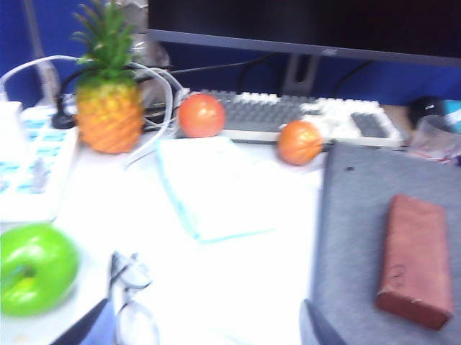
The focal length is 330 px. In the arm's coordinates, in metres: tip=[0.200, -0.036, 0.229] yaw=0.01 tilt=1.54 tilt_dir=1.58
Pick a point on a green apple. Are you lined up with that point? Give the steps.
Green apple: pixel (32, 266)
Where the gripper would land, going straight down: below the picture
Gap right in the picture ≈ -0.157 m
Gap up in the picture ≈ 0.137 m
Picture right, in the arm's axes = (cos(yaw), sin(yaw)) = (cos(0.01), sin(0.01)) = (1.000, 0.010)
Picture up, in the arm's axes = (-sin(yaw), cos(yaw)) = (-0.010, 1.000)
Move = gap right · picture right + gap up · picture up = -0.157 · (1.000, 0.010) + 0.137 · (-0.010, 1.000) = (-0.158, 0.135) m
Goal = tip + move = (0.200, -0.036) + (-0.158, 0.135) = (0.042, 0.099) m
Distance to move = √((-0.158)² + 0.135²) = 0.208 m
Lined up (within 0.02 m)? 0.208 ≥ 0.02, so no
